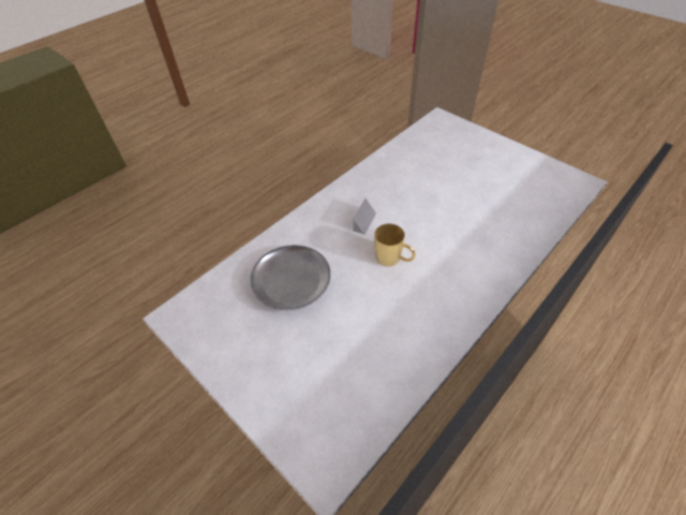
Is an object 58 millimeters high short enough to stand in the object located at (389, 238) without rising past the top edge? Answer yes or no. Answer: yes
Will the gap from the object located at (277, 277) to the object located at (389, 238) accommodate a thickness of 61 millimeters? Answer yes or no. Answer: yes
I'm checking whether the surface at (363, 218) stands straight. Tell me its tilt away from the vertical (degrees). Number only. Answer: 35
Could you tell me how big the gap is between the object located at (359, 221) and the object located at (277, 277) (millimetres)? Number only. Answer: 131
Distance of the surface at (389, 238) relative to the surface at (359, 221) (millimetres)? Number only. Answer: 104
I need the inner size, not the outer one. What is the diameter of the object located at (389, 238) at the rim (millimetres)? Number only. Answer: 74
